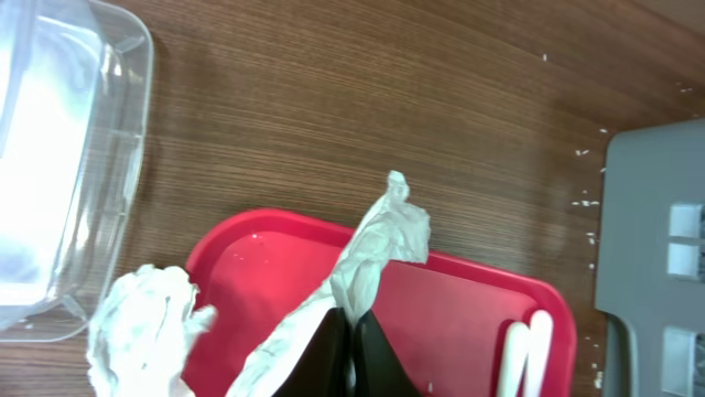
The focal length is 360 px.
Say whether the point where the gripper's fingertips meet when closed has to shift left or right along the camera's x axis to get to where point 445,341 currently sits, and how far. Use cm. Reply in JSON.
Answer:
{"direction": "right", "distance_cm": 7.0}

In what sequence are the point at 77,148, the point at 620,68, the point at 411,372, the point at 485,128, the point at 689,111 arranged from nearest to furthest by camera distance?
1. the point at 77,148
2. the point at 411,372
3. the point at 485,128
4. the point at 620,68
5. the point at 689,111

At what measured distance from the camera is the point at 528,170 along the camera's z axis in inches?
11.97

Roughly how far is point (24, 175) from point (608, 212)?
429mm

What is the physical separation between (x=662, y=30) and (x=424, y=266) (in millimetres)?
365

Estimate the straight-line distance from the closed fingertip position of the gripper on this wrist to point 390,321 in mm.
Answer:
169

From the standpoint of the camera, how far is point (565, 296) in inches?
12.11

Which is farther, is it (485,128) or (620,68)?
(620,68)

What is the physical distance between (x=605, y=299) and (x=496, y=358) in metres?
0.12

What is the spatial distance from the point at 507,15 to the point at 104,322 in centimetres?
36.4

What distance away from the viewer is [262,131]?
23.8 centimetres

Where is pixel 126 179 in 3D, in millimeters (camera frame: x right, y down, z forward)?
(-133, -12, 208)

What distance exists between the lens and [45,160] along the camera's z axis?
19.4 cm

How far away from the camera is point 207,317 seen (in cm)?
20.4

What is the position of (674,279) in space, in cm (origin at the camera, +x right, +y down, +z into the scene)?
(24.2, 6.0, 26.6)

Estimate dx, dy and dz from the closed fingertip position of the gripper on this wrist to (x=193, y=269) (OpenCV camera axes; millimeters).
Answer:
(-91, 7, 110)

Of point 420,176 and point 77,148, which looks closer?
point 77,148

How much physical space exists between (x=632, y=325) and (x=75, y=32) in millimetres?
440

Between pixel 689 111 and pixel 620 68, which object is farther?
pixel 689 111

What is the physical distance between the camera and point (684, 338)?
0.841 feet

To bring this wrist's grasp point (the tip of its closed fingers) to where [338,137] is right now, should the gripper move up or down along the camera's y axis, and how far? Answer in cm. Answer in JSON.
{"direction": "up", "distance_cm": 7.8}

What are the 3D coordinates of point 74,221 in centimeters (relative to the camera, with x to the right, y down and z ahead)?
(-15.5, 1.2, 19.7)

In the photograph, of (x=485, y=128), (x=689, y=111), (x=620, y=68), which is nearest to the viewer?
(x=485, y=128)

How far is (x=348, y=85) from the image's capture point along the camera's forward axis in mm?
258

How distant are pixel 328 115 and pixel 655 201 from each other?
0.27m

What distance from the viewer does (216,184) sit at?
227 mm

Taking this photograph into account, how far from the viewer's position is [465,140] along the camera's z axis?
28.6 centimetres
